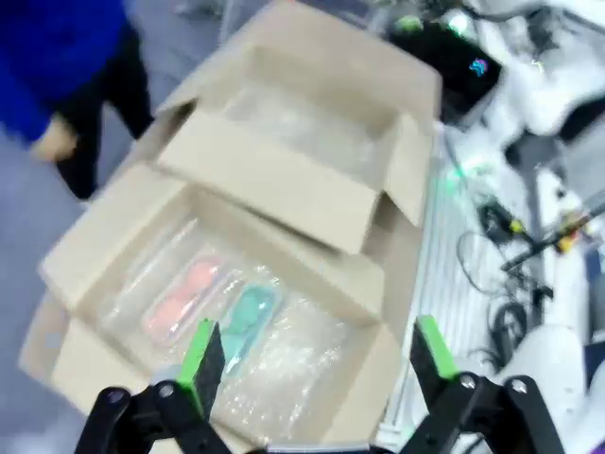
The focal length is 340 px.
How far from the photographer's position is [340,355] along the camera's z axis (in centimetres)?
51.4

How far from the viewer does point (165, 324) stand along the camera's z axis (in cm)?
48.2

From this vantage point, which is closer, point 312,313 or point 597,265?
point 312,313

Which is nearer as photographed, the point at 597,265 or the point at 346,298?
the point at 346,298

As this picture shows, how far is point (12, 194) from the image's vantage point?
1253mm

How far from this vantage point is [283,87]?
736 mm

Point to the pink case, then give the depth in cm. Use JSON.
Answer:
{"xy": [180, 297], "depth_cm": 50.5}

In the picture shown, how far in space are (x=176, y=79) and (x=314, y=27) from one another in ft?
3.996

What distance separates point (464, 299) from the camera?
2.759ft

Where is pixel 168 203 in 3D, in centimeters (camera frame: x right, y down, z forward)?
(-20.7, -4.4, 50.4)

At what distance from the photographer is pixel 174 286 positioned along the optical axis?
0.509 metres

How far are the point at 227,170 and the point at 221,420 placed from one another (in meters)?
0.383

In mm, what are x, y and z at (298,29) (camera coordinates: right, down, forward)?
(-11, -586, 873)

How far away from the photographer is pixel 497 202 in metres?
0.977

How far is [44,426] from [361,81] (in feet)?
5.388

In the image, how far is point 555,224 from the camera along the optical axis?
3.570ft

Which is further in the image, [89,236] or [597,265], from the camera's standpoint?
[597,265]

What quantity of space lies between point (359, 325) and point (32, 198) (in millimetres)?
1623

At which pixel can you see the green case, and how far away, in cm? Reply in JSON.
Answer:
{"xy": [249, 316], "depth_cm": 52.0}
